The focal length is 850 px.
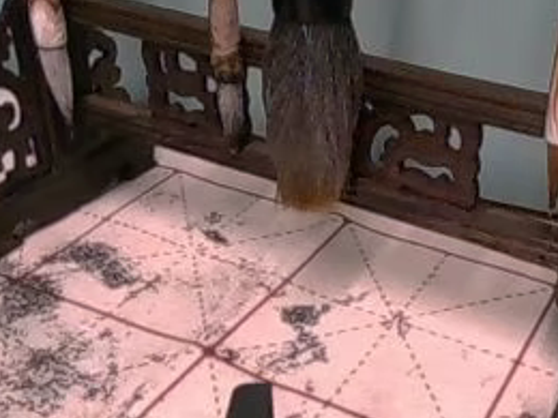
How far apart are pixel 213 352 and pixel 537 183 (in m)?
0.163

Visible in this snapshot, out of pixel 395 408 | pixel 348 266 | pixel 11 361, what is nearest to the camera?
pixel 395 408

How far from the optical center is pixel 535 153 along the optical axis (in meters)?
0.367

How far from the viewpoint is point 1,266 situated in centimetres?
37.4

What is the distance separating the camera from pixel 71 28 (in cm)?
34.7

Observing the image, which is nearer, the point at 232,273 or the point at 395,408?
the point at 395,408

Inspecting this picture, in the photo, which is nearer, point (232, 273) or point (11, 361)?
point (11, 361)

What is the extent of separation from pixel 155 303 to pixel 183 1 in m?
0.179

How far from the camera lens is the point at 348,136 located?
0.275 meters

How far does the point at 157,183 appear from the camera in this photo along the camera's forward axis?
42.4 centimetres

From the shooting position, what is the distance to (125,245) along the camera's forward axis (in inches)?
15.02

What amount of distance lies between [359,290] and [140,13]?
0.137 m

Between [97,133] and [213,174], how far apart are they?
60 millimetres

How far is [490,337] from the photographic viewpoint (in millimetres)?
314

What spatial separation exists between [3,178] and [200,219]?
85 mm

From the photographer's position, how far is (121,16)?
1.083 feet

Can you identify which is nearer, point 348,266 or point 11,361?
point 11,361

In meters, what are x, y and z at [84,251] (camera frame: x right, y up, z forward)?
(-0.081, -0.018, 0.379)

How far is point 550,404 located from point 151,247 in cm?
18.2

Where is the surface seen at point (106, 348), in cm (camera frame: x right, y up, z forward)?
(-6.2, -5.0, 32.6)

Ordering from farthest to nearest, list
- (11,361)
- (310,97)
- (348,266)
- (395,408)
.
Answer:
(348,266) → (11,361) → (395,408) → (310,97)

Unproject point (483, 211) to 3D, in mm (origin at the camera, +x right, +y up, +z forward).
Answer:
(69, -1, 279)

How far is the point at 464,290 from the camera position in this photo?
1.110ft
